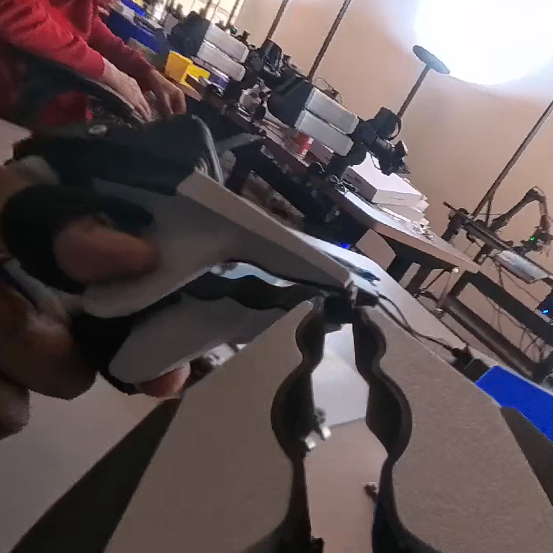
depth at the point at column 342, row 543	26 cm
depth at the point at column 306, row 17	519 cm
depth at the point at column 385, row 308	73 cm
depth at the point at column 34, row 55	117 cm
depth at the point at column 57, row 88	121 cm
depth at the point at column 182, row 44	185 cm
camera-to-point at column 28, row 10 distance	116 cm
